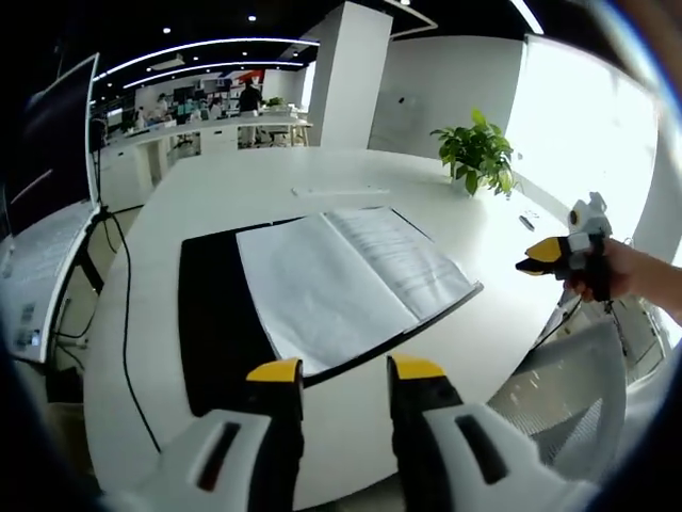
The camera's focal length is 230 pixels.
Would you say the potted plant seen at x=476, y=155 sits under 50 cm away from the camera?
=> No
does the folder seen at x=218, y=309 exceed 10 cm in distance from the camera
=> Yes
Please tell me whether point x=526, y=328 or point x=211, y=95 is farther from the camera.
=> Point x=211, y=95
